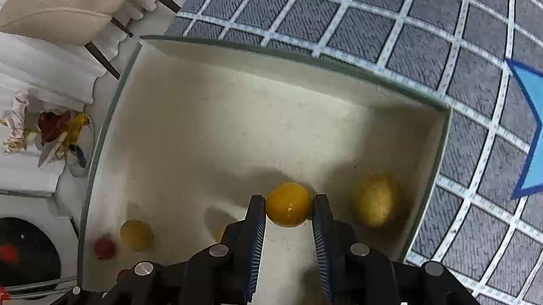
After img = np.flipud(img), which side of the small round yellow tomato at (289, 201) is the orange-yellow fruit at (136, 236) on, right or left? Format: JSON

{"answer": "left"}

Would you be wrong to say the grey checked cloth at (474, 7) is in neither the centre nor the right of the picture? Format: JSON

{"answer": "yes"}

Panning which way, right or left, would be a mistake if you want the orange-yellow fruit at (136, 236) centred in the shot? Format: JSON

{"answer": "right"}

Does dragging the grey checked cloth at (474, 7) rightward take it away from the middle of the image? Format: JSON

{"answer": "yes"}

